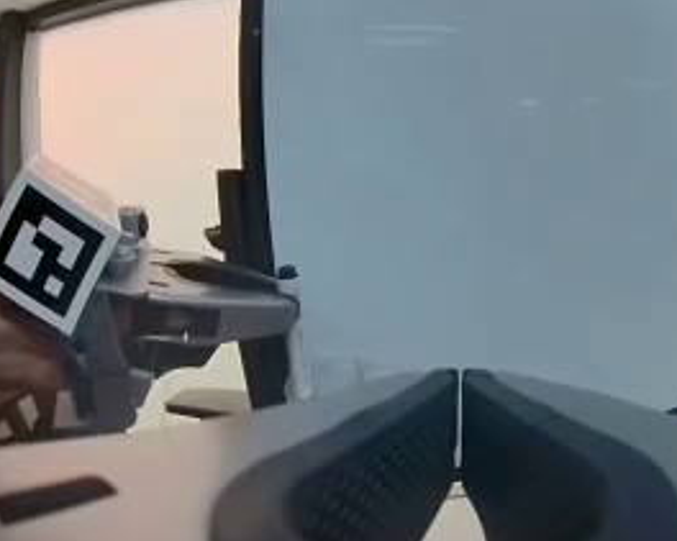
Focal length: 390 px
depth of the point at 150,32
109.8 centimeters
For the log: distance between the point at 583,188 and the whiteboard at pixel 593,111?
7.6 centimeters
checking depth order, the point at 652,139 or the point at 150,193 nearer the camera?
the point at 652,139
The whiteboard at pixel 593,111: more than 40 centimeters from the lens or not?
no
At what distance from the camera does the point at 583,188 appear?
29.9 centimeters
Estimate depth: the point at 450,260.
32.9 centimeters
